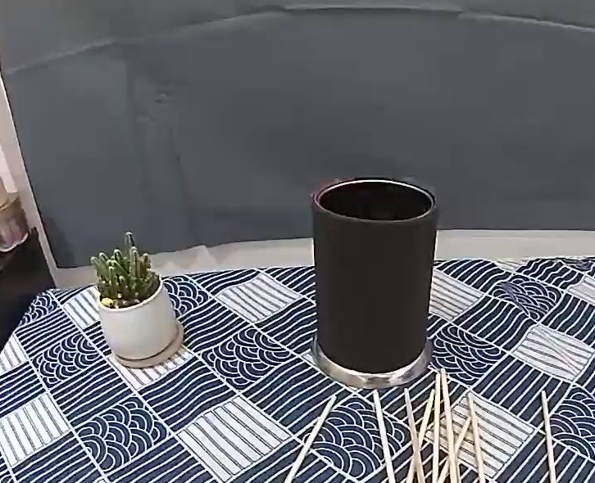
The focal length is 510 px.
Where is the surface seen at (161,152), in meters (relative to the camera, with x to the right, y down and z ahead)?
(-0.173, -0.119, 0.626)

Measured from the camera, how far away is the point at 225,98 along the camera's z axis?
23.44 inches

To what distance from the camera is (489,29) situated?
54.7 cm

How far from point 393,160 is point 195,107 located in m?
0.255

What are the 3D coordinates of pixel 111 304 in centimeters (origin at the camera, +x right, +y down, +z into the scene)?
(-18.1, 5.4, 46.6)

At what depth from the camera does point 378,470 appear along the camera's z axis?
35.0cm

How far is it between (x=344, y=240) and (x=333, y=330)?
93 mm

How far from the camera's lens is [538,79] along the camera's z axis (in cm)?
57.2

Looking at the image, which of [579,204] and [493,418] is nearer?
[493,418]

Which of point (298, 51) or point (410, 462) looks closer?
point (410, 462)

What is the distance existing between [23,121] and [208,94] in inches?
10.10

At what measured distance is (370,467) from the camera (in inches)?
13.83

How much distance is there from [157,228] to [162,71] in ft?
0.707

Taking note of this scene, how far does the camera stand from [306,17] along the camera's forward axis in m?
0.550

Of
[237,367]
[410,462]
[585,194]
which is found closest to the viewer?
[410,462]

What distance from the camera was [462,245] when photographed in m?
0.683

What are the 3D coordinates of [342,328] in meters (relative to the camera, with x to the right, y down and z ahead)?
(0.039, 0.075, 0.427)

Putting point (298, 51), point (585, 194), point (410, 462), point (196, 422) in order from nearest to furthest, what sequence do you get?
point (410, 462) < point (196, 422) < point (298, 51) < point (585, 194)

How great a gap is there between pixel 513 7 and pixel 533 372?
1.419 ft

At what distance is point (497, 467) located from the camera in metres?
0.339

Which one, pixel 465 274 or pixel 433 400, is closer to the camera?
pixel 433 400

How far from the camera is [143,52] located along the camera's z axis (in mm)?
565

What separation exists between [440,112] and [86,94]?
0.440 m
